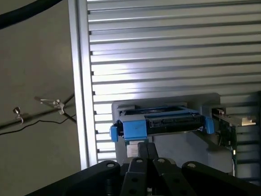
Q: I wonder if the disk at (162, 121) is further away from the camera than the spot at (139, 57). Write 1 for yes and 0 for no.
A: 0
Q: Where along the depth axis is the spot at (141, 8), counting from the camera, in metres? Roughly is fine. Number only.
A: 0.35
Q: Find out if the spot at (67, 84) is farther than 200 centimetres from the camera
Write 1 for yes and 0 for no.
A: 0
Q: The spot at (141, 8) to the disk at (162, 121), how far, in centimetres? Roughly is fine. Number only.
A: 25
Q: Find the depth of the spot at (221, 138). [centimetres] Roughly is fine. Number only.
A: 31
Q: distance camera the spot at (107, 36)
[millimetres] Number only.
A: 354
